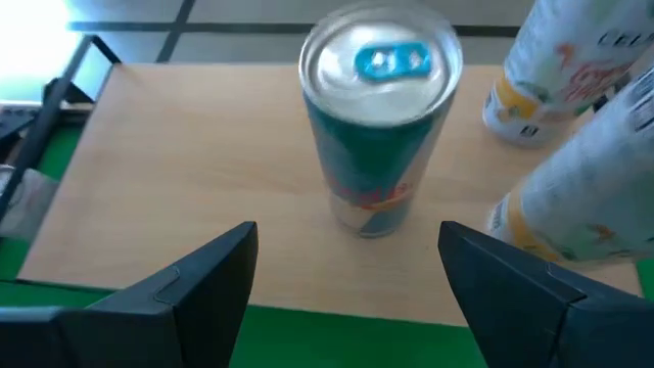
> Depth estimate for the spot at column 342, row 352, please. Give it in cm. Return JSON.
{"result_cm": 24.8}
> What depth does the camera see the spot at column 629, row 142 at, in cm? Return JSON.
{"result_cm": 10.6}
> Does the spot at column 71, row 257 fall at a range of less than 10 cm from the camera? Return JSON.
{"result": false}
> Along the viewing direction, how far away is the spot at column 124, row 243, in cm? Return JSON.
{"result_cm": 23.5}
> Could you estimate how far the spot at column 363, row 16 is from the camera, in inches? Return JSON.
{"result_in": 4.5}
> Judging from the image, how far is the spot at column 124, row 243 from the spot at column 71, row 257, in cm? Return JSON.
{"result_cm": 4.0}
